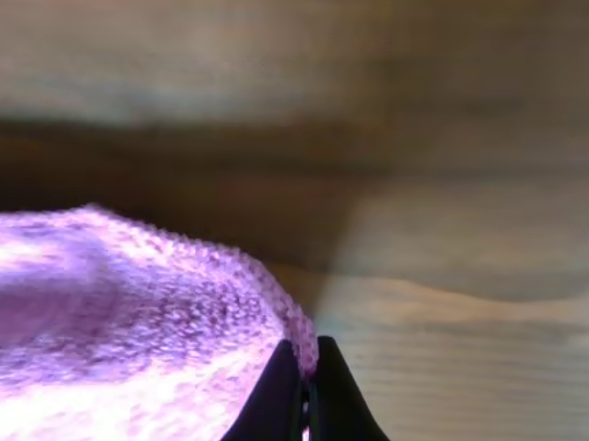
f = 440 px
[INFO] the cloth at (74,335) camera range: 4.6 inches
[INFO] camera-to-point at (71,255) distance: 4.5 inches
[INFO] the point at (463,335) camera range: 5.3 inches
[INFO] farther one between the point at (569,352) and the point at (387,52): the point at (569,352)
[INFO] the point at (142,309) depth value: 4.5 inches
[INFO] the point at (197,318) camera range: 4.5 inches
